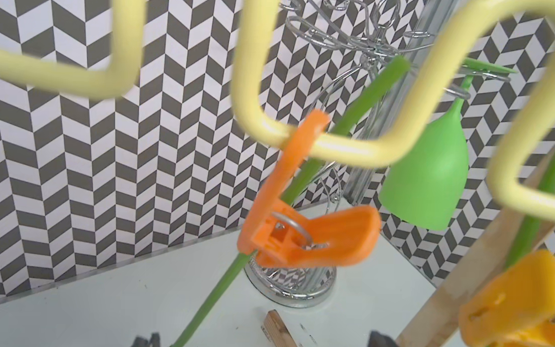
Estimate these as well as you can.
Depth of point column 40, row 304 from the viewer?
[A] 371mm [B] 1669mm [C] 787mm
[A] 371mm
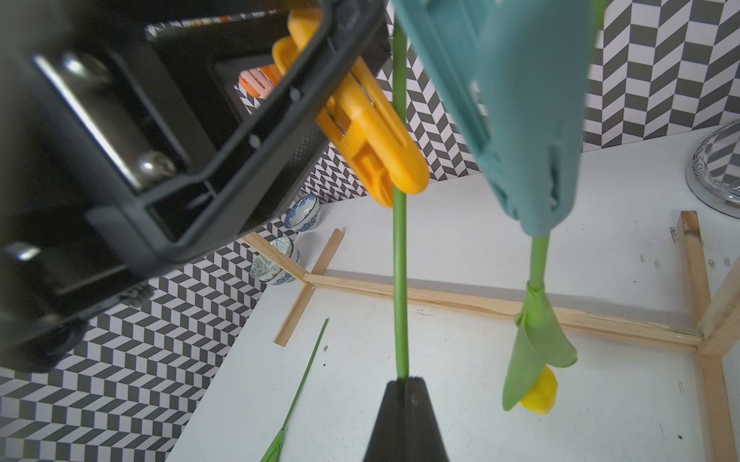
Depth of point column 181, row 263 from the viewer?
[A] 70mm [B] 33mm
[A] 70mm
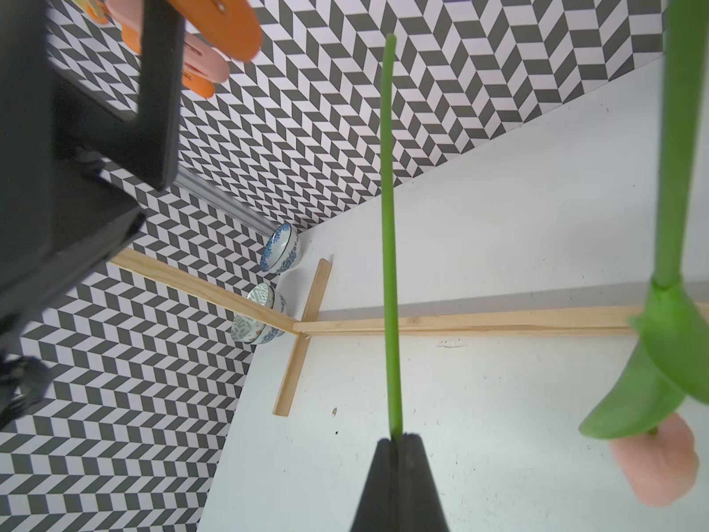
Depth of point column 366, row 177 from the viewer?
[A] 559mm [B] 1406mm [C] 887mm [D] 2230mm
[A] 559mm
